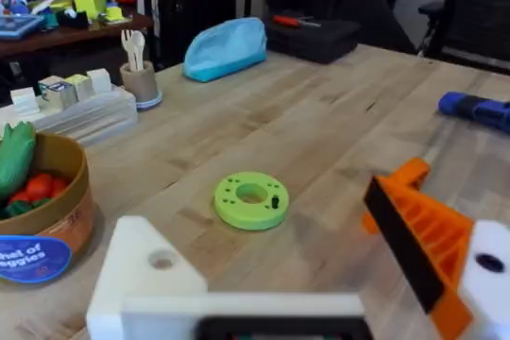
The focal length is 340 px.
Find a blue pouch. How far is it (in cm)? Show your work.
Pixel: (228, 47)
Edge pixels: (215, 26), (232, 72)
Size in the image = sqrt((232 - 215)^2 + (72 - 26)^2) = 49 px
True size: about 9.8 cm
Depth = focal length * true size / size in the image = 340 * 9.8 / 49 = 68.0 cm
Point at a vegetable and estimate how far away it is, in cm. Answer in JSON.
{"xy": [11, 161], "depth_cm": 34.7}
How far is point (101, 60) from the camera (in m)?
3.111
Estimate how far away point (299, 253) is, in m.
0.363
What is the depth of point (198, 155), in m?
0.509
